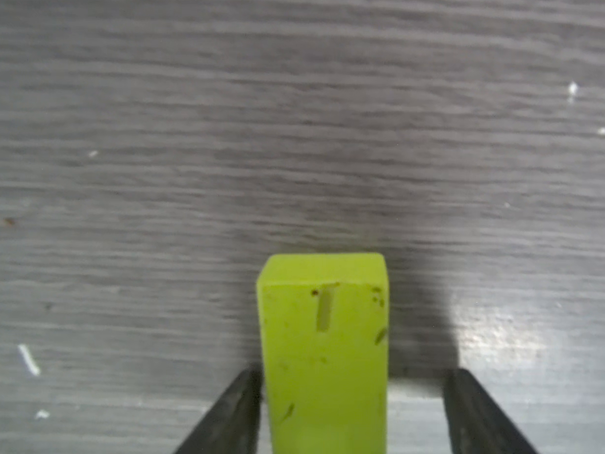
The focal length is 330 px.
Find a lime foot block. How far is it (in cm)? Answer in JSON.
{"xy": [320, 294], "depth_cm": 7.3}
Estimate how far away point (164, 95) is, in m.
0.077
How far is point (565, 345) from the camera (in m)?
0.093
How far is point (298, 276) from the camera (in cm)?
7.5
